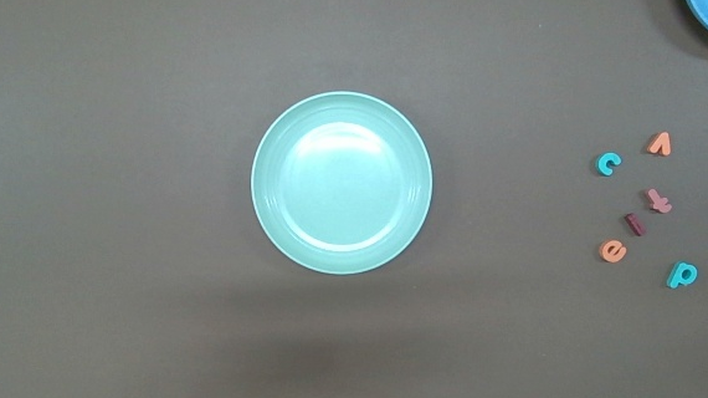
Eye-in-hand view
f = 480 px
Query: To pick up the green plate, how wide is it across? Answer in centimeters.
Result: 20 cm
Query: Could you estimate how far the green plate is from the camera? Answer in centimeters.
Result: 54 cm
